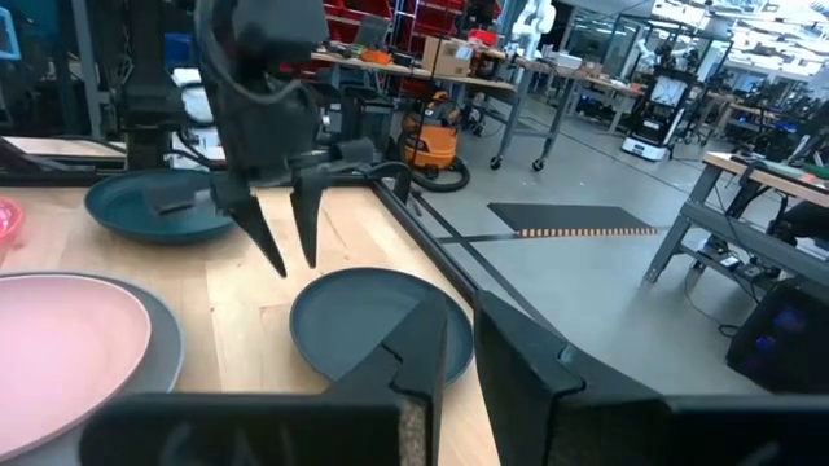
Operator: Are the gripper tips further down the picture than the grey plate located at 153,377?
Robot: no
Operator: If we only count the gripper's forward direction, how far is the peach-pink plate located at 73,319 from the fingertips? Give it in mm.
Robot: 225 mm
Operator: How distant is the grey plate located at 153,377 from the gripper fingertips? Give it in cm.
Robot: 33.2 cm
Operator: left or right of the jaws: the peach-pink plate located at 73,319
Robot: left
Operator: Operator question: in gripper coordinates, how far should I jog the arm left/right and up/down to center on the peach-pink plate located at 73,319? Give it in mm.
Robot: left 318 mm, then down 146 mm
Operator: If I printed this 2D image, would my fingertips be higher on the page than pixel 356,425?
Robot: yes
